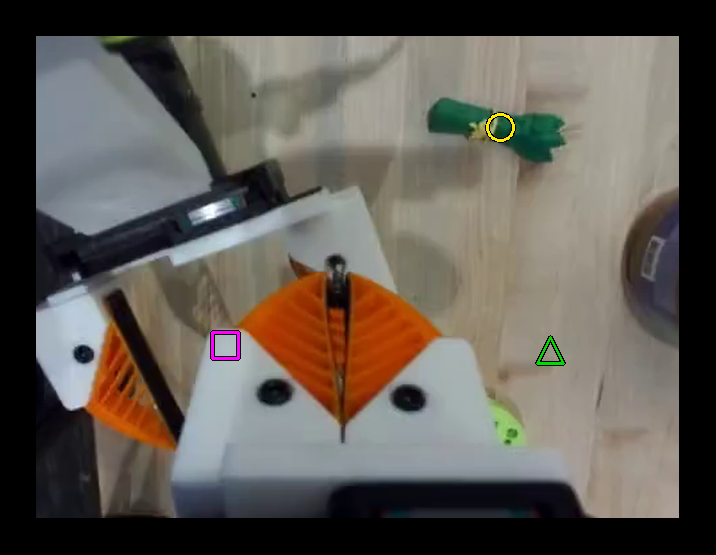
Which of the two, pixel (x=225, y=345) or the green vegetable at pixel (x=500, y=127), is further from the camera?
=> the green vegetable at pixel (x=500, y=127)
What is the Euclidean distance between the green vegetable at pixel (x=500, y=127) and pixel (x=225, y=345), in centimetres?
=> 29.2 centimetres
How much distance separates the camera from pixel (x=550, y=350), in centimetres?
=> 42.6 centimetres
